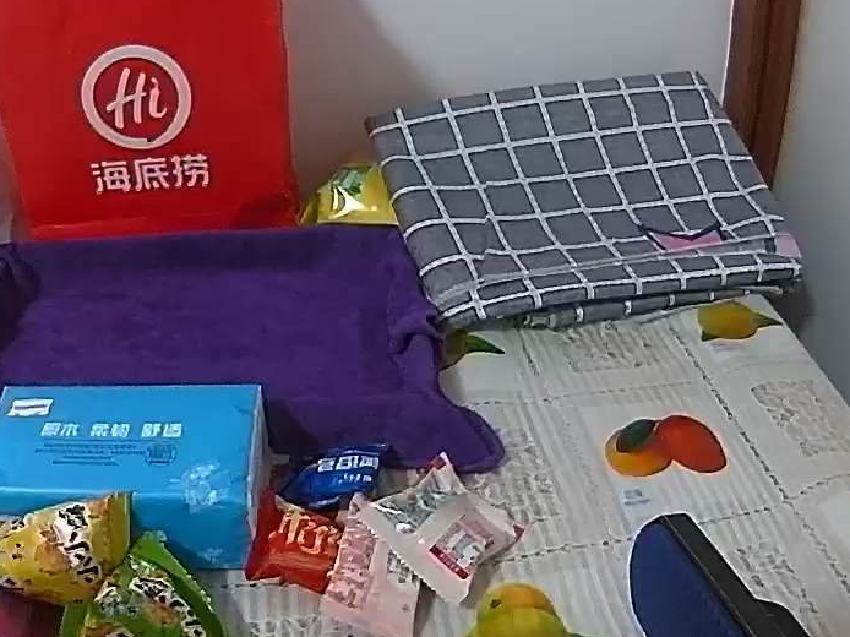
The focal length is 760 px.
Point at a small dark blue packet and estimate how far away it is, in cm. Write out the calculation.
Position in the image: (349, 469)
Edges: (285, 498), (380, 460)
Size in the image = √((380 - 285)² + (498 - 460)²) = 102 px
Actual size ≈ 5.7 cm
Depth = focal length · actual size / size in the image = 760 · 5.7 / 102 = 42.5 cm
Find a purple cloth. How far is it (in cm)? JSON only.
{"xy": [322, 314], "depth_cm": 55.7}
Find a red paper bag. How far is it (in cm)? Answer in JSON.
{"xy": [131, 49], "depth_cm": 51.8}
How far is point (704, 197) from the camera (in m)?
0.60
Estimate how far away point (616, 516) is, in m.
0.39
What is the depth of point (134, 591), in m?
0.32
